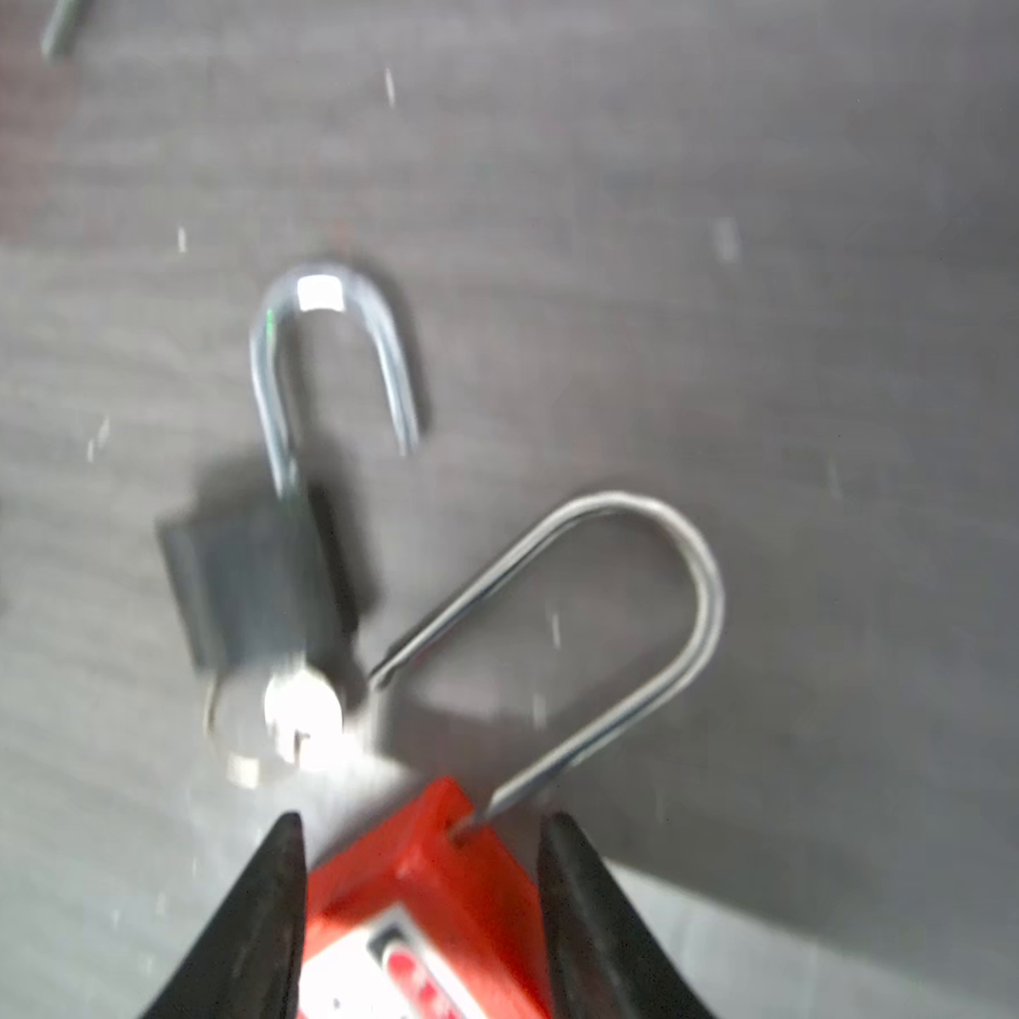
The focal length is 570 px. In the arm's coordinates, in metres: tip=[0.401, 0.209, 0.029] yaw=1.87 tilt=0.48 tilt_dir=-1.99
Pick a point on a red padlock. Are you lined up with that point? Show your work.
Red padlock: at (424, 901)
Where the gripper would land: (419, 840)
Gap right in the image ≈ 0.004 m
Gap up in the image ≈ -0.002 m
Image right, in the arm's axes = (cos(yaw), sin(yaw)) = (cos(1.87), sin(1.87)) = (-0.295, 0.956)
Image up, in the arm's axes = (-sin(yaw), cos(yaw)) = (-0.956, -0.295)
Move = gap right × image right + gap up × image up = 0.004 × (-0.295, 0.956) + (-0.002) × (-0.956, -0.295) = (0.001, 0.004) m
New position = tip + move = (0.401, 0.209) + (0.001, 0.004) = (0.402, 0.213) m
Length of the move = √(0.001² + 0.004²) = 0.004 m
Lined up (within 0.02 m)? 0.004 < 0.02, so yes
